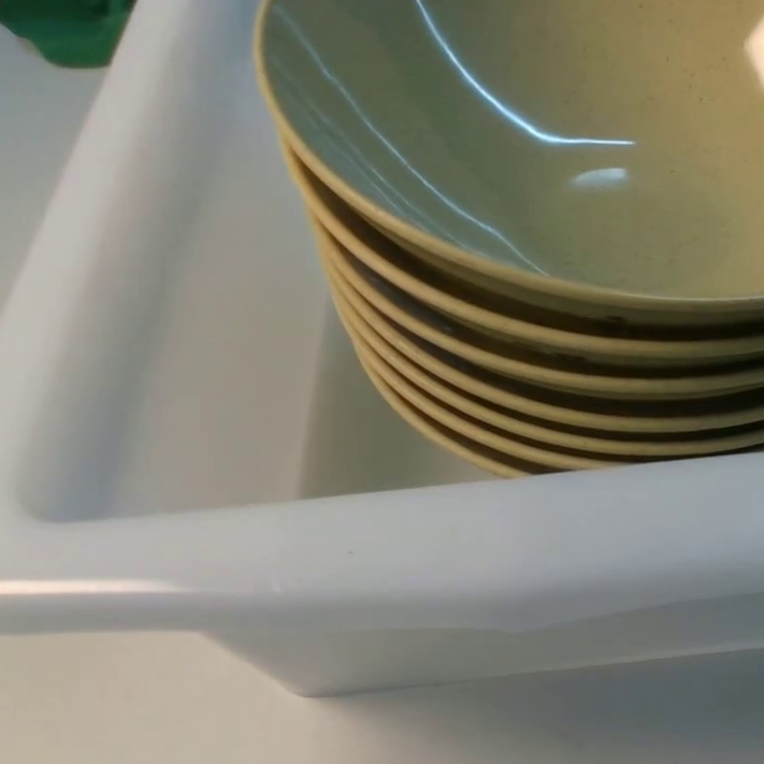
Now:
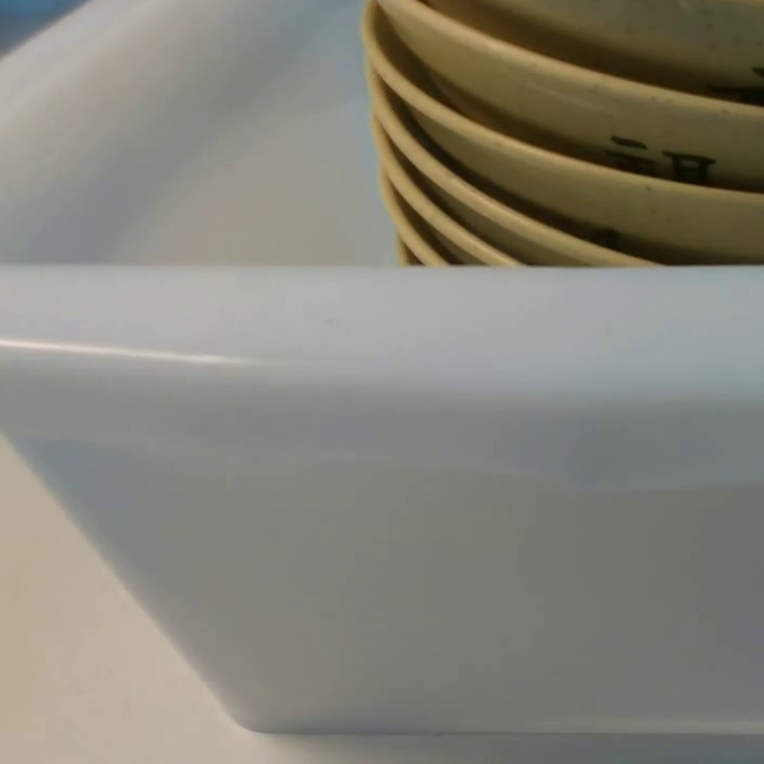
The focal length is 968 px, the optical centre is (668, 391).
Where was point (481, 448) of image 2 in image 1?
[464, 616]
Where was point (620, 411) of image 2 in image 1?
[545, 592]
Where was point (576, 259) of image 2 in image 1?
[500, 401]
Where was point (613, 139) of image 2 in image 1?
[516, 343]
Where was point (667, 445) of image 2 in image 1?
[575, 603]
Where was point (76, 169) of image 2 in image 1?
[105, 349]
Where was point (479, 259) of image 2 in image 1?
[428, 389]
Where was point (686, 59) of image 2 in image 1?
[560, 310]
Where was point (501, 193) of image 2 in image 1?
[438, 355]
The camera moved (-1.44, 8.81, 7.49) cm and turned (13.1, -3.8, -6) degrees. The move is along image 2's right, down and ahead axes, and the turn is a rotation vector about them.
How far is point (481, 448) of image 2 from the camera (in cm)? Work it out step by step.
In image 1: (464, 616)
Lens distortion: small
Without the rotation = (464, 616) rotated by (-13.1, 3.8, 6) degrees = (481, 840)
Shift in y = 840 - 448 = 392 px
Pixels from centre = 840 - 391 = 449 px
Depth = (focal length * move down - pixels from centre * move ahead) / shift = (968 * 8.81 - 449 * 7.49) / 392 = (8528.08 - 3363.01) / 392 = 5165.07 / 392 = 13.2 cm
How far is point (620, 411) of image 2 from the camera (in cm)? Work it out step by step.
In image 1: (545, 592)
Lens distortion: small
Without the rotation = (545, 592) rotated by (-13.1, 3.8, 6) degrees = (569, 824)
Shift in y = 824 - 411 = 413 px
Pixels from centre = 824 - 391 = 433 px
Depth = (focal length * move down - pixels from centre * move ahead) / shift = (968 * 8.81 - 433 * 7.49) / 413 = (8528.08 - 3243.17) / 413 = 5284.91 / 413 = 12.8 cm
